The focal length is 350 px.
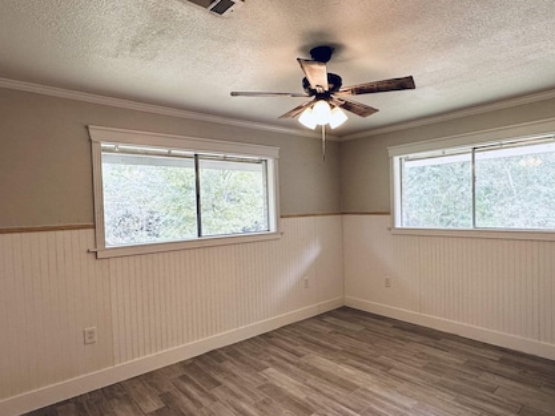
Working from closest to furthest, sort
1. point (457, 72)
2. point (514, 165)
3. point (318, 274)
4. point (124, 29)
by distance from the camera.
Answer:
point (124, 29) < point (457, 72) < point (514, 165) < point (318, 274)

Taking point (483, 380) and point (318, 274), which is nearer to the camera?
point (483, 380)

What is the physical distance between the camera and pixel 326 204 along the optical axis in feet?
15.4

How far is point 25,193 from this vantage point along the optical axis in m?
2.76

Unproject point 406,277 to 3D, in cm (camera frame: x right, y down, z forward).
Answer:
(159, 85, 405)

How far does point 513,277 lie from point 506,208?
0.68 meters

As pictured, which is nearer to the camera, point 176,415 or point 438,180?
point 176,415

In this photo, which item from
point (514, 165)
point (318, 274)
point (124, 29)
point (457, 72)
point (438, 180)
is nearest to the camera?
point (124, 29)

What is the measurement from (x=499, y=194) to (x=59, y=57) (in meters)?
3.81

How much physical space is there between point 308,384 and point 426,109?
286cm

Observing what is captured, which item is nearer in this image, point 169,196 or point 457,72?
point 457,72

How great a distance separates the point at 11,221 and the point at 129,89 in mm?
1295

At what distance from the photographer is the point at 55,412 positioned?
2.67m

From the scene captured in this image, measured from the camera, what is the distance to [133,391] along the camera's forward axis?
289 cm

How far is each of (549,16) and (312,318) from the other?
3.75 m

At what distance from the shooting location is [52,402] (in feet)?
9.15

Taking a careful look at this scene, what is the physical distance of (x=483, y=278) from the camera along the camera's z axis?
3.35 metres

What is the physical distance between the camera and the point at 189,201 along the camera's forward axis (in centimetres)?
362

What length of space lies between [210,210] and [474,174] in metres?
2.82

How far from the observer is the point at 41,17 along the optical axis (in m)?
1.86

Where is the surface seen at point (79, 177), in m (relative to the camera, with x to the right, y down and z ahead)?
(-1.57, -0.24, 2.98)

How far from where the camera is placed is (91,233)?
3.03m

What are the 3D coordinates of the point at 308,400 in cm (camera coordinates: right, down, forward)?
(24, 144, 254)
